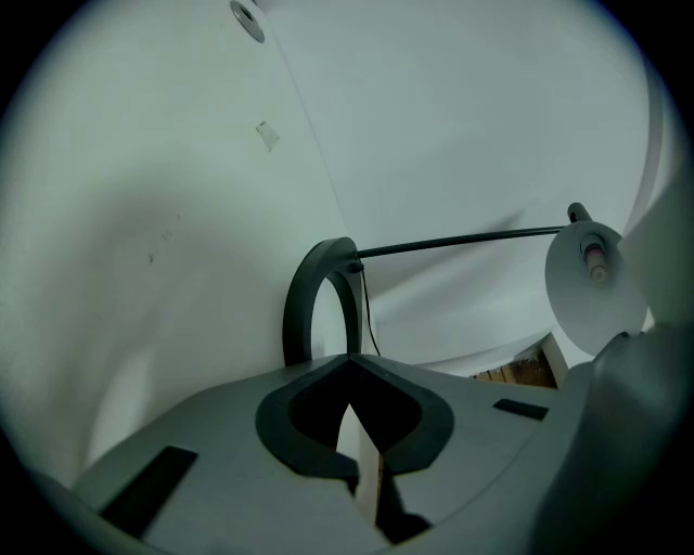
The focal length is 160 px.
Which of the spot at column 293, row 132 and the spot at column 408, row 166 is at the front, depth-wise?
the spot at column 293, row 132
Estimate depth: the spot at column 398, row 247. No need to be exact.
183 mm
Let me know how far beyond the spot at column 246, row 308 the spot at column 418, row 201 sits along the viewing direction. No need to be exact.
178 mm
